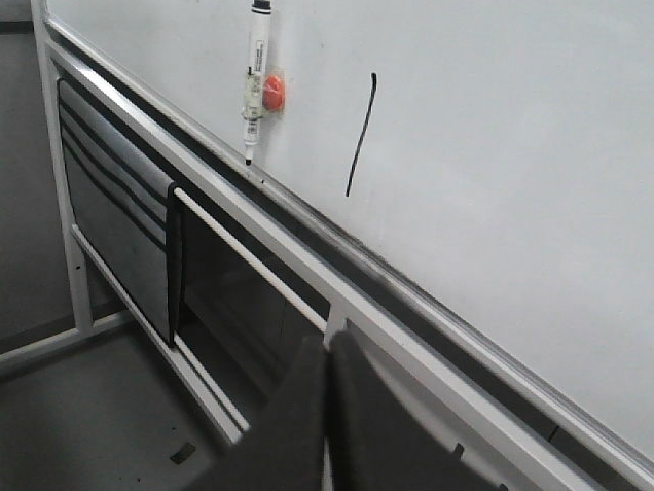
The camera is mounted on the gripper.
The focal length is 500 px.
* **camera depth of the spot at pixel (607, 228):** 25.5 centimetres
* **deeper of the spot at pixel (389, 138) and the spot at pixel (257, 234):** the spot at pixel (257, 234)
* **camera depth of the spot at pixel (373, 100):** 34.4 centimetres
* **farther item, the spot at pixel (535, 44) vs the spot at pixel (69, 266):** the spot at pixel (69, 266)
* **real distance the spot at pixel (409, 400) to the spot at pixel (257, 234):** 21.2 centimetres
